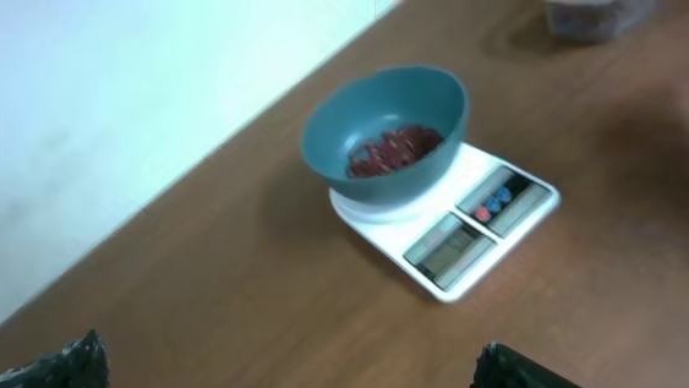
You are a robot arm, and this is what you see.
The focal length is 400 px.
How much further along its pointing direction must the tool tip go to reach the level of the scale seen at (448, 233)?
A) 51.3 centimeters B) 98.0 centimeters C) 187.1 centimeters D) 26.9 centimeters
D) 26.9 centimeters
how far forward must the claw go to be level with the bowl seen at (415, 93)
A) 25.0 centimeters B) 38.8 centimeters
B) 38.8 centimeters
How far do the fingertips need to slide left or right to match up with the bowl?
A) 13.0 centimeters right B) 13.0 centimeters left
A) 13.0 centimeters right
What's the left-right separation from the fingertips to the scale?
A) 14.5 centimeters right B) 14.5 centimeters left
A) 14.5 centimeters right
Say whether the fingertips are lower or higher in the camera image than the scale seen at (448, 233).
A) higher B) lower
B) lower
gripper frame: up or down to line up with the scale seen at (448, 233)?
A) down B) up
A) down
